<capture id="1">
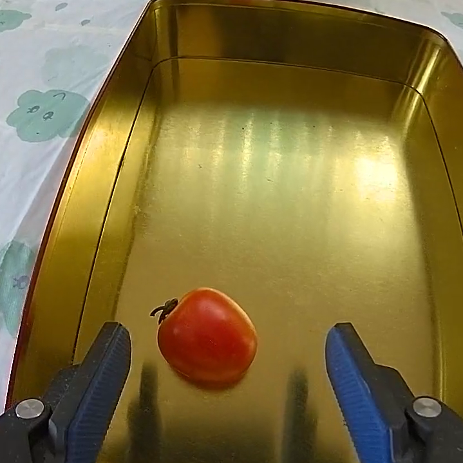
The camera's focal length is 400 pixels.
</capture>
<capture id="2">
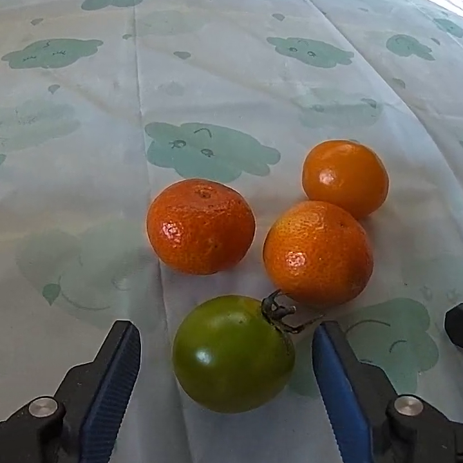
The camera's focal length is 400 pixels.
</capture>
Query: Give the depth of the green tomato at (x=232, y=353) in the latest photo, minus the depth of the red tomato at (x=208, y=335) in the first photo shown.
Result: -2.3 cm
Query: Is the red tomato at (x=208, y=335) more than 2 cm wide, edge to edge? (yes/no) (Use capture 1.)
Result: yes
